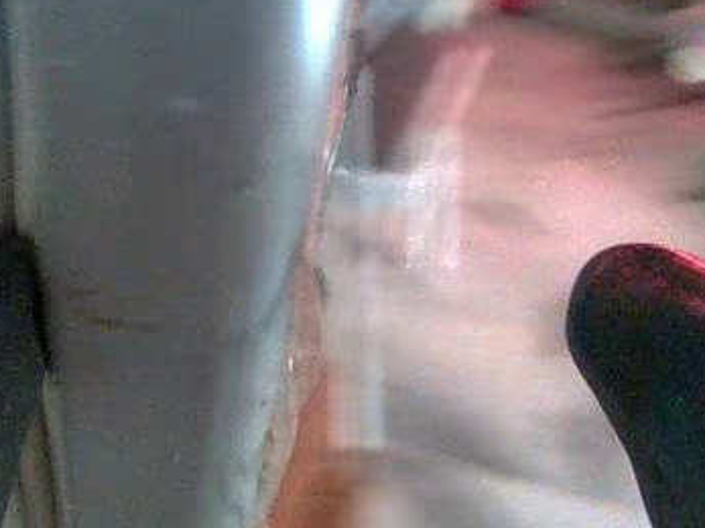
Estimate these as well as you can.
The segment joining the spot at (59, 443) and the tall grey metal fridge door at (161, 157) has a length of 1.8 inches.
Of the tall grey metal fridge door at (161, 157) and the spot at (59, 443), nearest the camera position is the tall grey metal fridge door at (161, 157).
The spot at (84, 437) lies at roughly 4.0 inches from the camera.
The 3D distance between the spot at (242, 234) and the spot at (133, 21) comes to 0.9 inches.
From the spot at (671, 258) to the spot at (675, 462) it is 0.8 inches.
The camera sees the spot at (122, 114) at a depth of 2.8 inches.
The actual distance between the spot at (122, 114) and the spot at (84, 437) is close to 1.9 inches.
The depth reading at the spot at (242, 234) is 3.2 inches.
